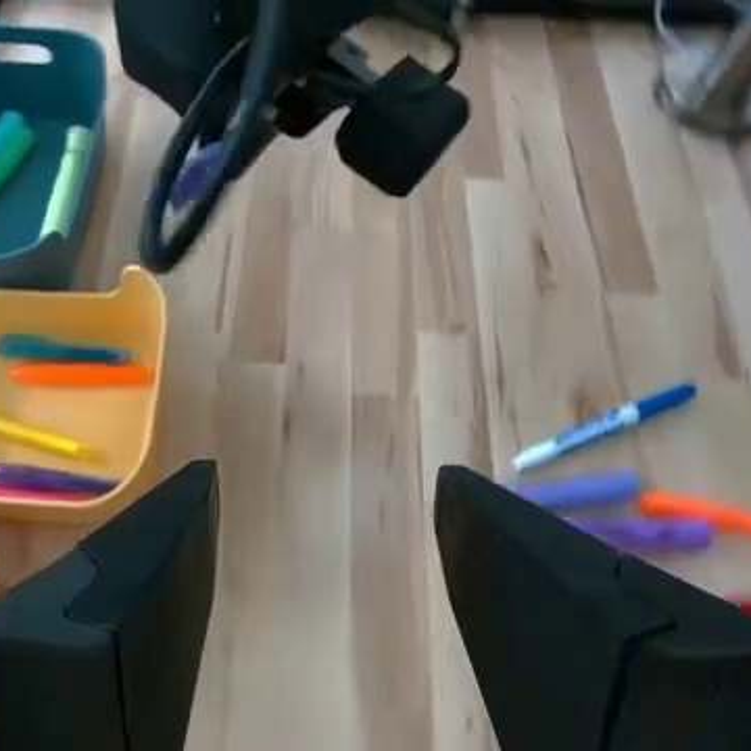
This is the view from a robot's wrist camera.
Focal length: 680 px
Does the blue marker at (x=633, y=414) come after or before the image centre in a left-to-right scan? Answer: after
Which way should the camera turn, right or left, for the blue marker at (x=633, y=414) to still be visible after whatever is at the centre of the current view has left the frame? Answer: right
